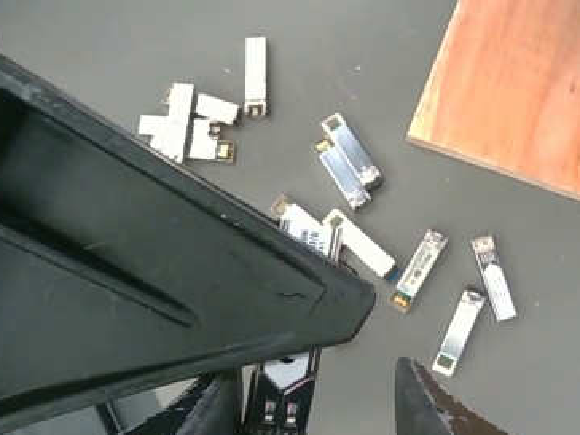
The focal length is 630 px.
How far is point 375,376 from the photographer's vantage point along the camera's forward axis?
0.40 metres

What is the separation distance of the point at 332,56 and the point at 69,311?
0.36 m

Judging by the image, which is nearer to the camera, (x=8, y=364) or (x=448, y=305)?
(x=8, y=364)

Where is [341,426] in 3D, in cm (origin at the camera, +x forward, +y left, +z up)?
(39.4, -3.4, -13.6)

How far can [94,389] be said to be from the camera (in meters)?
0.11

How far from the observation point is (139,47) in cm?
47.0

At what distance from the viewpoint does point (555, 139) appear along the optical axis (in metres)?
0.40

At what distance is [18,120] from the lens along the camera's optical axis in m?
0.11

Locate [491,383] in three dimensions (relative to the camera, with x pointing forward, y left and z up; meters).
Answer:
(0.385, -0.130, -0.106)

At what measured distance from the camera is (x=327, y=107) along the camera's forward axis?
0.44 meters

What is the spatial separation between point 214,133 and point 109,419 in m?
0.21

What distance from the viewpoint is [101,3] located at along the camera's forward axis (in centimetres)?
48.3

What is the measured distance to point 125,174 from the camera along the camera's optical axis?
0.375 ft

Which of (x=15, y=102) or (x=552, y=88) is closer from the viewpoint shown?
(x=15, y=102)

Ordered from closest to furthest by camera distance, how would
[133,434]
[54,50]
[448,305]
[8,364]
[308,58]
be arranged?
[133,434] → [8,364] → [448,305] → [308,58] → [54,50]

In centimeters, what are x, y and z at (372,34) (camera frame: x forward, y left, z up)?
(44.5, -5.8, 12.6)

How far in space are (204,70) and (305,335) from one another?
0.36 m

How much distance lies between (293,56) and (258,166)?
0.268 ft

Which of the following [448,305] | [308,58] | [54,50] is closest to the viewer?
[448,305]

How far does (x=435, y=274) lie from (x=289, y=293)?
30.0 cm

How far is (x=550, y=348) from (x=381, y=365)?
0.359 feet

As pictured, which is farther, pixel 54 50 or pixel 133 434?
pixel 54 50

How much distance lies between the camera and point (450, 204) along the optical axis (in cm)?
41.3
